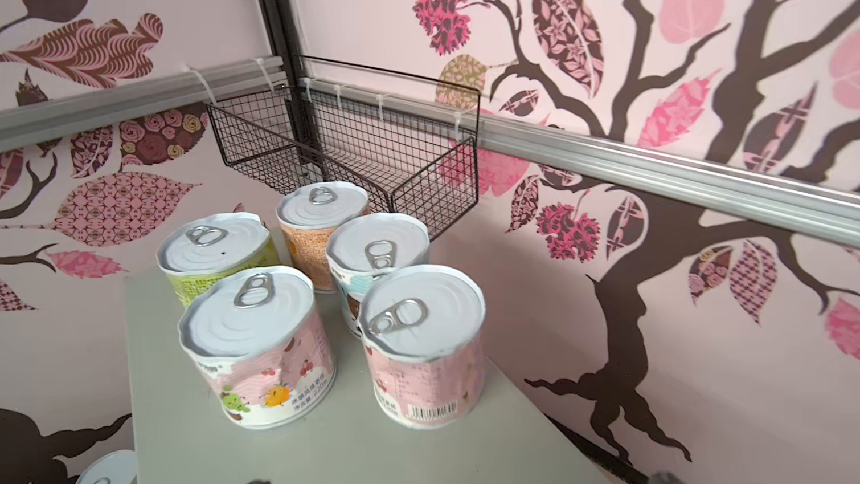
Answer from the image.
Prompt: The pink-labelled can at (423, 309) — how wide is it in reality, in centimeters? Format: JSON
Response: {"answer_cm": 6.3}

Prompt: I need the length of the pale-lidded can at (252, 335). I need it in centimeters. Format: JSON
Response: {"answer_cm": 9.4}

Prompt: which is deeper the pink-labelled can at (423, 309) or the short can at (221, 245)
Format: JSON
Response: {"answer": "short can"}

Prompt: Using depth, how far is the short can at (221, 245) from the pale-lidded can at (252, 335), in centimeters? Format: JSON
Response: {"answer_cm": 10.3}

